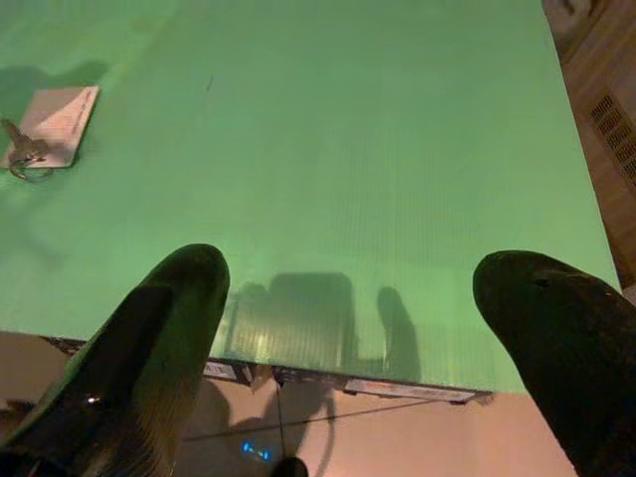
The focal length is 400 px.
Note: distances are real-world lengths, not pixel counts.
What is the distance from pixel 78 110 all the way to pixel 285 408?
0.593 meters

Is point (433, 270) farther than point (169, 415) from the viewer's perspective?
Yes

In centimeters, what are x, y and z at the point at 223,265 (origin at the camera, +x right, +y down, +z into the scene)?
(-2.4, 0.8, 10.2)

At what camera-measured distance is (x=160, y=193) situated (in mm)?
277

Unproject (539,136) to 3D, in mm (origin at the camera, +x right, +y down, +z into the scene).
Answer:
(170, -76, 304)

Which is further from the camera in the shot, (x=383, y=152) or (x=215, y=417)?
(x=215, y=417)

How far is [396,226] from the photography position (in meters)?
0.264

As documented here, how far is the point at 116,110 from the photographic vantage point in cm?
31.5

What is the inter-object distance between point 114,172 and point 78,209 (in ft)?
0.116

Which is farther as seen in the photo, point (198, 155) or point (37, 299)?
point (198, 155)

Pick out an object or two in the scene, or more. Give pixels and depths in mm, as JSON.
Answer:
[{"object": "white tag", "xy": [56, 110], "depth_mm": 312}]

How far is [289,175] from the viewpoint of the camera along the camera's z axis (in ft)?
0.929

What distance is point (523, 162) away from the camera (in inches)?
11.48

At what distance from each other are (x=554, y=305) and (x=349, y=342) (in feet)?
0.540

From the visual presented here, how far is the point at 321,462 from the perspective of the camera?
2.241 ft

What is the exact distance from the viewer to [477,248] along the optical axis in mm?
257

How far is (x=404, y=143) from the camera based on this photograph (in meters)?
0.299

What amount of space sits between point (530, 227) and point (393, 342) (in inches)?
4.90
